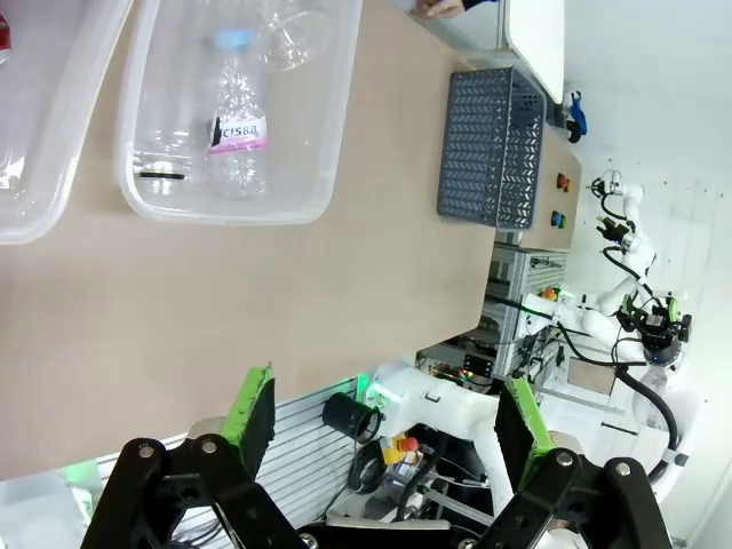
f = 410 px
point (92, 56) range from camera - 275 millimetres
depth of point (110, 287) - 345 millimetres
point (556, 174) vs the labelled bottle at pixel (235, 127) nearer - the labelled bottle at pixel (235, 127)
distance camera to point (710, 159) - 2230 millimetres
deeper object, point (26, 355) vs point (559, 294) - point (559, 294)
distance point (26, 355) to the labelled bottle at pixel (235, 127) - 317 millimetres
